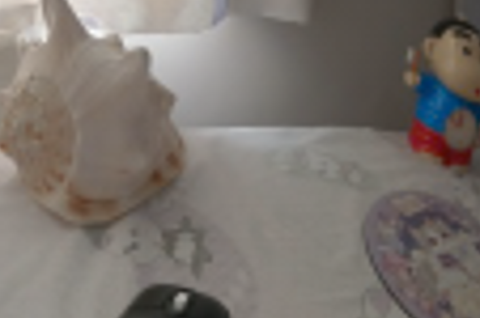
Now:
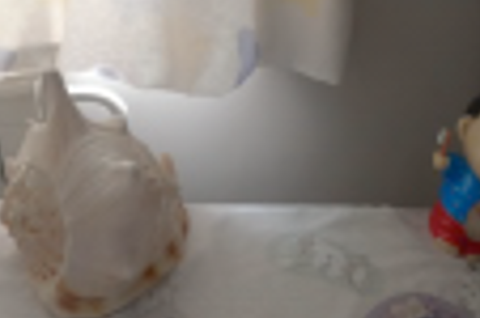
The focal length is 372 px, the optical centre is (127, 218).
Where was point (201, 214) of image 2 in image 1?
[193, 135]
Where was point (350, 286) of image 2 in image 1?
[349, 185]
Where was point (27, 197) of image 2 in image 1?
[32, 103]
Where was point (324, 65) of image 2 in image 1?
[292, 6]
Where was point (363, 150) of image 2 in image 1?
[334, 91]
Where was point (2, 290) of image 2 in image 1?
[4, 211]
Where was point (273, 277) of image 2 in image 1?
[276, 179]
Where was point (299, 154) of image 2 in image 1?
[273, 97]
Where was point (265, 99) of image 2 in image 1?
[237, 44]
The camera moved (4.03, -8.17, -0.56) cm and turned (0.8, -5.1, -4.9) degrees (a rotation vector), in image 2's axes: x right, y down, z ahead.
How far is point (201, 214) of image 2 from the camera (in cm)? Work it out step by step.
In image 1: (193, 135)
Lens distortion: small
With the camera's turn undone = (193, 135) rotated by (-0.8, 5.1, 4.9) degrees = (234, 146)
Disparity in y = 146 - 214 = -68 px
Pixels from centre = 146 - 218 = -72 px
Depth = (focal length × move down - pixels from centre × move ahead) / disparity = (372 × (-8.17) - (-72) × (-0.56)) / (-68) = (-3039.24 - 40.32) / (-68) = -3079.56 / (-68) = 45.3 cm
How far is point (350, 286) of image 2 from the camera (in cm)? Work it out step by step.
In image 1: (349, 185)
Lens distortion: too large to triangulate
Depth ≈ 33.6 cm
